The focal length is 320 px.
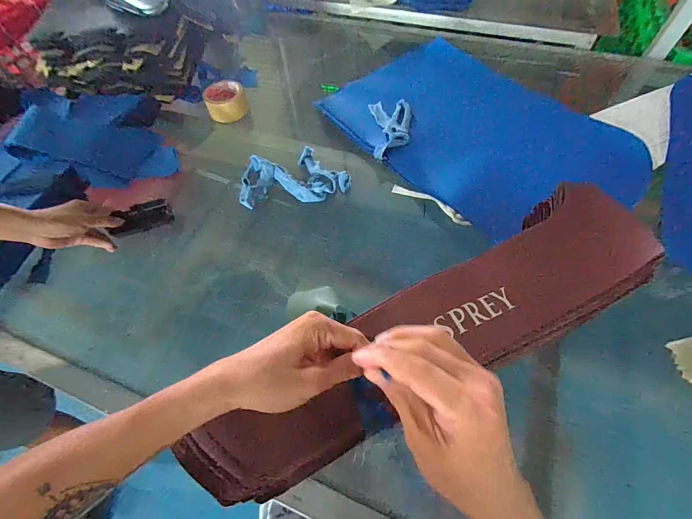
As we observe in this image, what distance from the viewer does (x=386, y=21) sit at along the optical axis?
3.319ft

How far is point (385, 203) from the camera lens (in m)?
0.63

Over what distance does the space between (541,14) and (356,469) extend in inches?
46.26

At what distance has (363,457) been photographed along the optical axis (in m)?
0.42

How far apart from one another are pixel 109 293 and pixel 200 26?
0.70 meters

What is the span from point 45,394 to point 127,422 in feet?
2.46

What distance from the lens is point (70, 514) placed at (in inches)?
9.24

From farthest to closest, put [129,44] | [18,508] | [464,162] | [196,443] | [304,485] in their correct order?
[129,44]
[464,162]
[304,485]
[196,443]
[18,508]

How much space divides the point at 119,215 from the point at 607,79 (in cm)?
127.1

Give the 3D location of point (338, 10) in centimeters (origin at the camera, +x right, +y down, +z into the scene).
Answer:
(-2.2, -77.3, 100.5)

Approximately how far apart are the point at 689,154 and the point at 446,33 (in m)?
0.73

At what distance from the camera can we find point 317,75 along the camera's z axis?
3.685 ft

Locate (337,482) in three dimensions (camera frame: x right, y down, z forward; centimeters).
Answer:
(-1.0, 28.1, 40.7)

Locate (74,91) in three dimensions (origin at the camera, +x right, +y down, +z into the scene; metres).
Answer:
(-0.652, -0.402, 0.776)

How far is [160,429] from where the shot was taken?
0.805ft

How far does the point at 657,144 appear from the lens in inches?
26.19

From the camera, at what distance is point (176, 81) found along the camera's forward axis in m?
0.80

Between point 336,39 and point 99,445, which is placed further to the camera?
point 336,39

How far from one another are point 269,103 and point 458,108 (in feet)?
2.68

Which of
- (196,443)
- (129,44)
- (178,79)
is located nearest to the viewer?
(196,443)

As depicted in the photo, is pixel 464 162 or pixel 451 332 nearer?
pixel 451 332

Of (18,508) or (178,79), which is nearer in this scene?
(18,508)

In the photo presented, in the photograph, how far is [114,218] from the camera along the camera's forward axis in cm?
59.9
